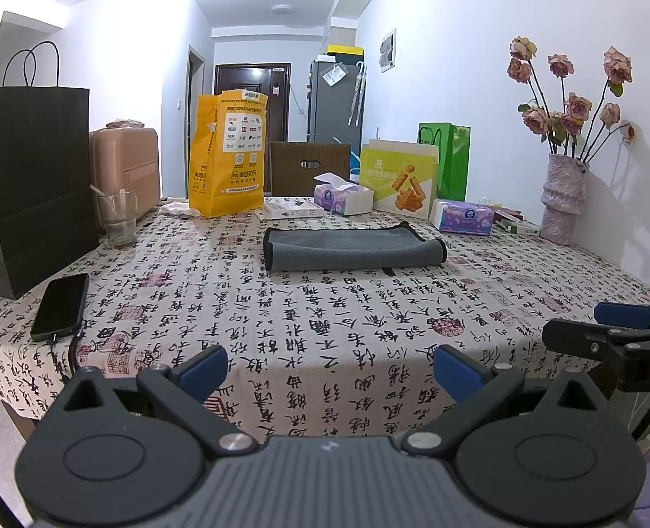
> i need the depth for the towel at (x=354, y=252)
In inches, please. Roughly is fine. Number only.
19
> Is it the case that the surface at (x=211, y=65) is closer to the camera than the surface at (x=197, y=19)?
no
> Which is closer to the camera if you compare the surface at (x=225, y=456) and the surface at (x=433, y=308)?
surface at (x=225, y=456)
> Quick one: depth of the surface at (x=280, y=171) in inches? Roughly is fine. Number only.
59
